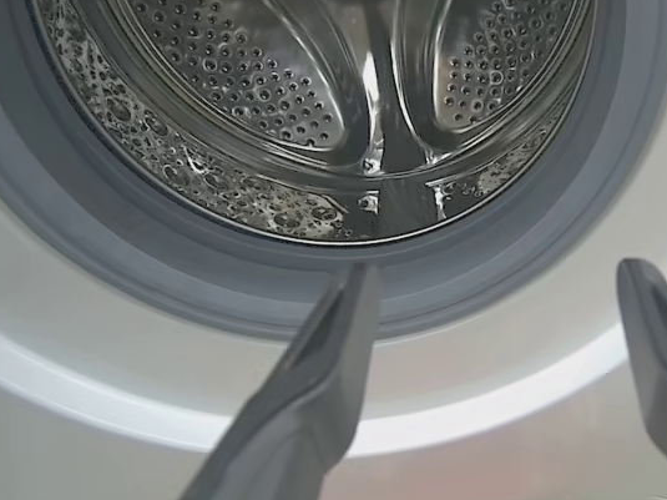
Is the distance from the camera to point 536,343 greater than the distance to point 134,491? (yes/no) Answer: No.
Determine whether point 565,403 is located at a distance greater than 20 centimetres from the camera. (yes/no) Answer: Yes.
What depth would a depth sensor at the camera report for point 610,191? Answer in centimeters. Answer: 30.4
Give me the depth of point 582,139. Answer in centimeters. Answer: 28.9
What's the camera's distance to point 172,358? Answer in centimeters. Answer: 38.9
